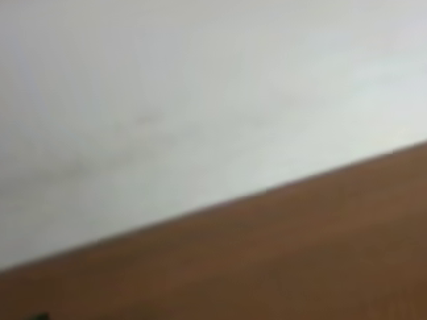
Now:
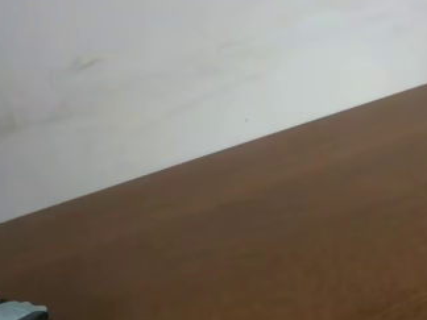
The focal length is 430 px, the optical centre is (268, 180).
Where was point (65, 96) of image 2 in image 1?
[130, 142]
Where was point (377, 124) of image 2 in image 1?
[418, 175]
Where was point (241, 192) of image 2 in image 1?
[291, 244]
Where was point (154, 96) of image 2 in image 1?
[211, 141]
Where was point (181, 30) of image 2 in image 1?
[240, 83]
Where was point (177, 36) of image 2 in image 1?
[236, 88]
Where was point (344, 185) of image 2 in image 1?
[388, 249]
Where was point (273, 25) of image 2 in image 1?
[327, 77]
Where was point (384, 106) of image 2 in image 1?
[425, 151]
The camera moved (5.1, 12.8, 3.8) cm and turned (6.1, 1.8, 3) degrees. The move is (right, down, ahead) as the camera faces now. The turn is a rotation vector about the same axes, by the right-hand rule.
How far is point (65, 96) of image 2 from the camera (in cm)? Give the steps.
Same point in image 1: (130, 142)
Lens distortion: small
Without the rotation = (130, 142) rotated by (-6.1, -1.8, -3) degrees = (115, 195)
Disparity in y = 195 - 96 = 99 px
Pixels from centre = 195 - 180 = 15 px
Depth = (focal length · move down - pixels from centre · move ahead) / disparity = (430 · 12.8 - 15 · 3.8) / 99 = (5504 - 57) / 99 = 5447 / 99 = 55.0 cm
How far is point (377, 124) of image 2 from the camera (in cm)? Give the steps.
Same point in image 1: (418, 175)
Lens distortion: small
Without the rotation = (418, 175) rotated by (-6.1, -1.8, -3) degrees = (404, 213)
Disparity in y = 213 - 124 = 89 px
Pixels from centre = 213 - 180 = 33 px
Depth = (focal length · move down - pixels from centre · move ahead) / disparity = (430 · 12.8 - 33 · 3.8) / 89 = (5504 - 125.4) / 89 = 5378.6 / 89 = 60.4 cm
